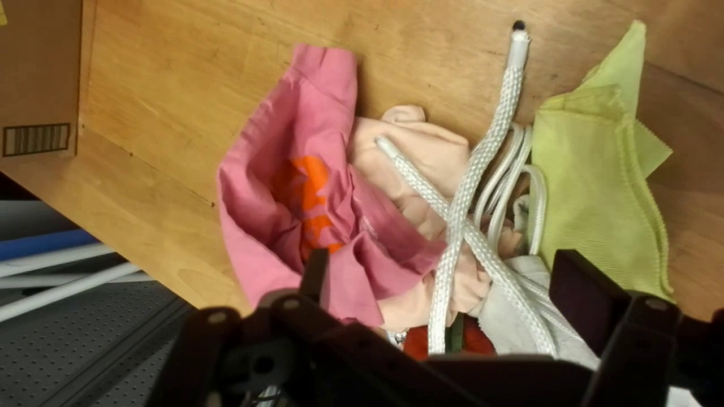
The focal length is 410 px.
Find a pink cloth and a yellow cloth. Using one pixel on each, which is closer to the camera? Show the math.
Pink cloth: pixel (300, 204), depth ≈ 39.3 cm
Yellow cloth: pixel (599, 151), depth ≈ 25.2 cm
Compare the depths: 25.2 < 39.3
Closer to the camera: yellow cloth
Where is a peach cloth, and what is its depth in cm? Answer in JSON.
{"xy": [436, 148], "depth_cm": 34.3}
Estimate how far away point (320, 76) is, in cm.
35.7
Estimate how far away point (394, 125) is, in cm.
35.7
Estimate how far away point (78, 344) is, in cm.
103.8
